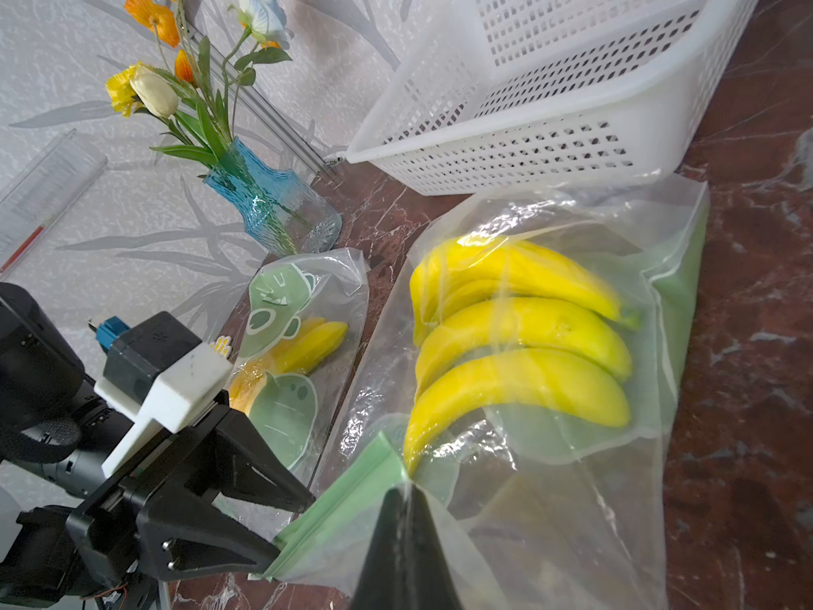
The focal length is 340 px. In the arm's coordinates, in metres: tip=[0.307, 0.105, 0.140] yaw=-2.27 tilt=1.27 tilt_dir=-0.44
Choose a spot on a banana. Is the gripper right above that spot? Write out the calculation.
Banana: pixel (570, 386)
Spot straight below the gripper: (572, 562)
Error right in the picture ~ 0.033 m
Error up in the picture ~ 0.067 m
Picture right, in the arm's axes = (cos(yaw), sin(yaw)) = (cos(-2.27), sin(-2.27)) = (-0.644, -0.765)
Picture up, in the arm's axes = (-sin(yaw), cos(yaw)) = (0.765, -0.644)
Move = error right * picture right + error up * picture up = 0.033 * (-0.644, -0.765) + 0.067 * (0.765, -0.644) = (0.030, -0.068) m
Goal = tip + move = (0.307, 0.105) + (0.030, -0.068) = (0.337, 0.037) m
Distance to move = sqrt(0.030**2 + (-0.068)**2) = 0.074 m
Lined up (within 0.02 m)? 0.074 >= 0.02, so no
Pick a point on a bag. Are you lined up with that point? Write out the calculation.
Bag: pixel (530, 339)
Spot straight below the gripper: (572, 562)
Error right in the picture ~ 0.020 m (measured in the arm's xy plane; from this camera angle, the point appears left of the landing spot)
Error up in the picture ~ 0.096 m
Picture right, in the arm's axes = (cos(yaw), sin(yaw)) = (cos(-2.27), sin(-2.27)) = (-0.644, -0.765)
Picture up, in the arm's axes = (-sin(yaw), cos(yaw)) = (0.765, -0.644)
Move = error right * picture right + error up * picture up = 0.020 * (-0.644, -0.765) + 0.096 * (0.765, -0.644) = (0.061, -0.077) m
Goal = tip + move = (0.307, 0.105) + (0.061, -0.077) = (0.368, 0.028) m
Distance to move = sqrt(0.061**2 + (-0.077)**2) = 0.098 m
Lined up (within 0.02 m)? 0.098 >= 0.02, so no
